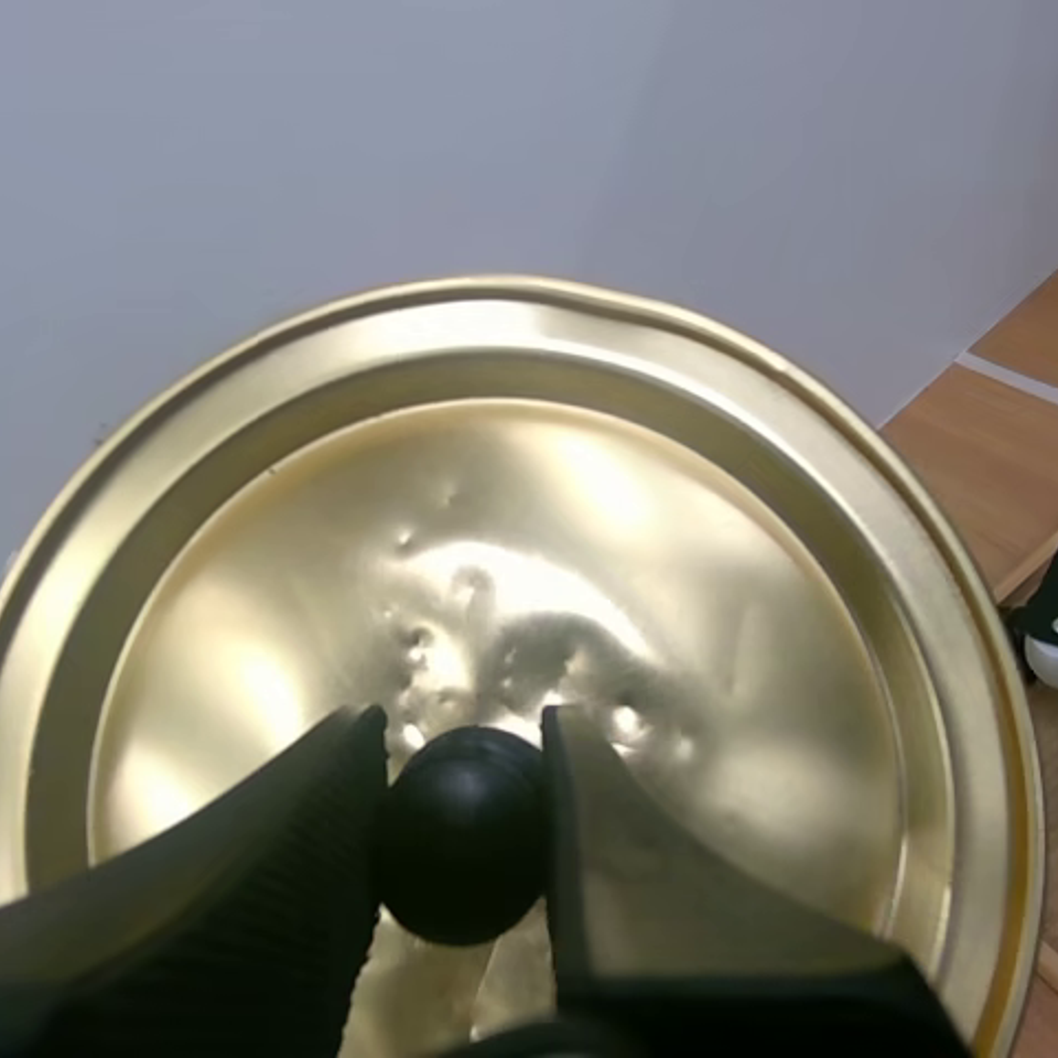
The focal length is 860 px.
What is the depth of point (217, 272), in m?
0.323
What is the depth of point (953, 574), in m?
0.132
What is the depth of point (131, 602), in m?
0.148
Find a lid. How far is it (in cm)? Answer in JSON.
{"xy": [455, 501], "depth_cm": 14.8}
